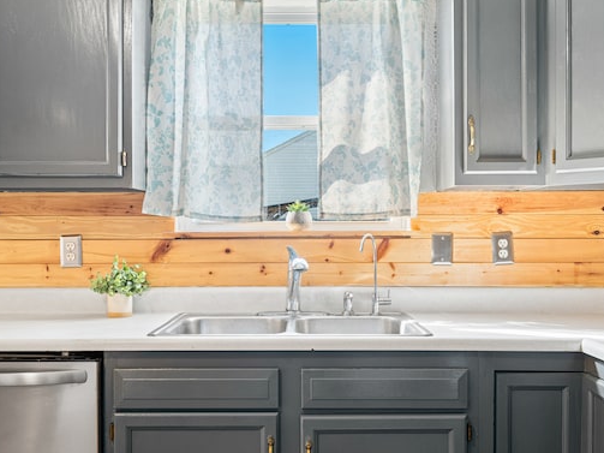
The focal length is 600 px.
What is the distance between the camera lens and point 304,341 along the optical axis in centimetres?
176

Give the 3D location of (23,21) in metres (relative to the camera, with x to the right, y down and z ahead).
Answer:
(-0.94, -0.70, 2.03)

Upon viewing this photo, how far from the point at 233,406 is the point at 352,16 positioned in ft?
4.84

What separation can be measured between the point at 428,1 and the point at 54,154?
1.49 m

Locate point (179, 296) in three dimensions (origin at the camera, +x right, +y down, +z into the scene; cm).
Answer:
(-48, 27, 237)

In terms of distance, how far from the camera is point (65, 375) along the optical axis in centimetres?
173

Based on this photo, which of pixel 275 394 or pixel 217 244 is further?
pixel 217 244

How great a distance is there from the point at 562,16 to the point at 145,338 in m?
1.69

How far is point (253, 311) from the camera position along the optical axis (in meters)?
2.36

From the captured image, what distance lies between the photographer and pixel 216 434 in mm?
1759

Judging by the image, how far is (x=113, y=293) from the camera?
7.17ft

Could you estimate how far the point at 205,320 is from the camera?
225cm

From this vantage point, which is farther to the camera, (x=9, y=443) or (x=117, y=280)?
(x=117, y=280)

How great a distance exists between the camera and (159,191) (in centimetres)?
226

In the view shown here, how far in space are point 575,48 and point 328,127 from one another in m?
0.88

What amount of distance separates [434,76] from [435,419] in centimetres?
128

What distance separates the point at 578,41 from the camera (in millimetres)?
1971

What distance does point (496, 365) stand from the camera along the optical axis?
179cm

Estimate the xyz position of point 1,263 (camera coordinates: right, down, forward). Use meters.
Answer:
(-1.19, 0.15, 2.38)

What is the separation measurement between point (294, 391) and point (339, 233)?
31.2 inches
